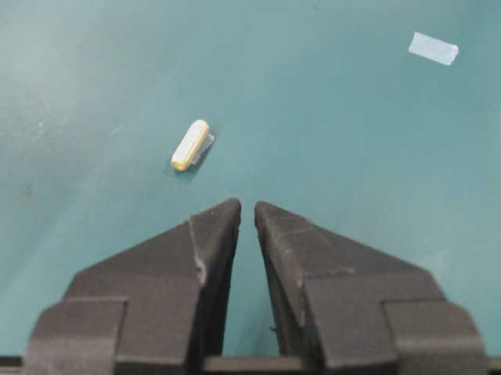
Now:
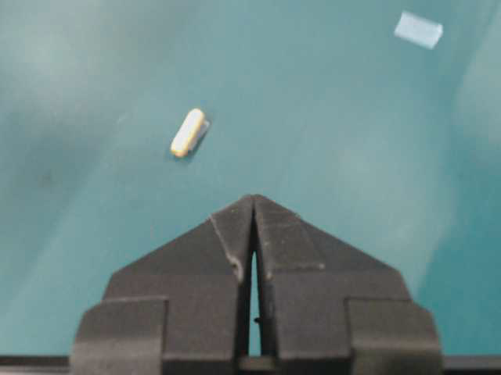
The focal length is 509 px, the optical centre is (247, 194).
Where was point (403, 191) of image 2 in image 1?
[436, 208]
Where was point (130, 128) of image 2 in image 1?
[125, 141]
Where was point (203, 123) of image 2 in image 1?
[208, 135]
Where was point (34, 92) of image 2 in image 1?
[18, 104]
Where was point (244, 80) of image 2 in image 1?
[251, 94]
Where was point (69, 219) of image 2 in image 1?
[51, 239]
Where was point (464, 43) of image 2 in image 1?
[482, 61]
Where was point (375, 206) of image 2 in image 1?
[406, 224]
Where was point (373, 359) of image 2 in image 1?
on the gripper
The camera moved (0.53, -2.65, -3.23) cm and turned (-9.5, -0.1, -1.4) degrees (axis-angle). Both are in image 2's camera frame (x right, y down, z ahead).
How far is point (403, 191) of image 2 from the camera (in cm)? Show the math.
In image 1: (436, 208)
Lens distortion: small
Without the rotation = (436, 208) rotated by (9.5, 0.1, 1.4) degrees = (439, 128)
Parallax in y = 128 - 191 = -63 px
Pixels from centre = 128 - 194 = -66 px
Depth = (focal length * move down - pixels from centre * move ahead) / parallax = (509 * (-2.65) - (-66) * (-3.23)) / (-63) = (-1348.85 - 213.18) / (-63) = -1562.03 / (-63) = 24.8 cm
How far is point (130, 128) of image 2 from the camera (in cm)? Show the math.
In image 1: (125, 141)
Lens distortion: small
Without the rotation = (125, 141) rotated by (9.5, 0.1, 1.4) degrees = (124, 50)
Parallax in y = 50 - 128 = -78 px
Pixels from centre = 50 - 194 = -144 px
Depth = (focal length * move down - pixels from centre * move ahead) / parallax = (509 * (-2.65) - (-144) * (-3.23)) / (-78) = (-1348.85 - 465.12) / (-78) = -1813.97 / (-78) = 23.3 cm
